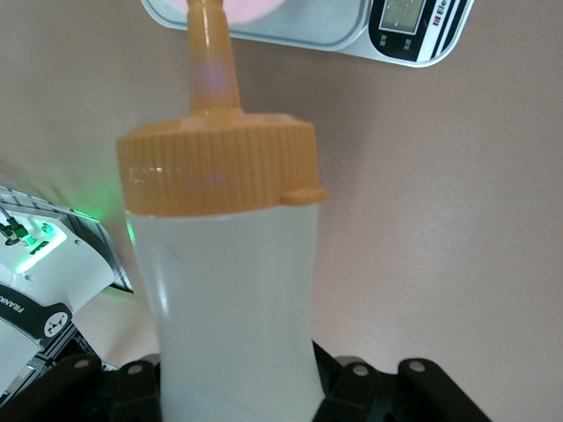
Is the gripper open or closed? Partly open, around a bottle
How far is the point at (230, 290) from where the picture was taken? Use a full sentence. The camera sees the point at (230, 290) at a depth of 82 millimetres.
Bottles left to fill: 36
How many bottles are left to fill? There are 36 bottles left to fill.
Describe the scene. A black gripper is at a translucent white squeeze bottle with an orange cap and nozzle, over a plain beige surface. A digital scale with something pink on it is at the top edge. On the left is part of a white robot with a glowing green light.
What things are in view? A squeeze bottle with an orange cap, a digital scale with something pink on it, part of a white robot with a green light, and black gripper fingers are in view.
